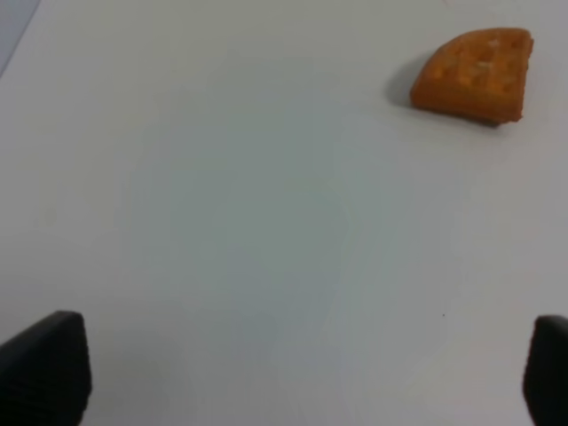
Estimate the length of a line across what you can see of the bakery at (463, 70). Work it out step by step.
True size ≈ 7.7 cm
Endpoints: (424, 64), (525, 80)
Apparent size = sqrt((525 - 424)^2 + (80 - 64)^2) = 102 px
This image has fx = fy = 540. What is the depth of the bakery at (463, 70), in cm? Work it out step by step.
Distance from the camera = focal length * true size / apparent size = 540 * 7.7 / 102 = 40.8 cm
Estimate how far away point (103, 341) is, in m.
0.362
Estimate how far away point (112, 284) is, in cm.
38.3
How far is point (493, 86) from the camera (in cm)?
41.9
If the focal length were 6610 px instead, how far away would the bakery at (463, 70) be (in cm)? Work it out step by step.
Distance from the camera = focal length * true size / apparent size = 6610 * 7.7 / 102 = 499.0 cm
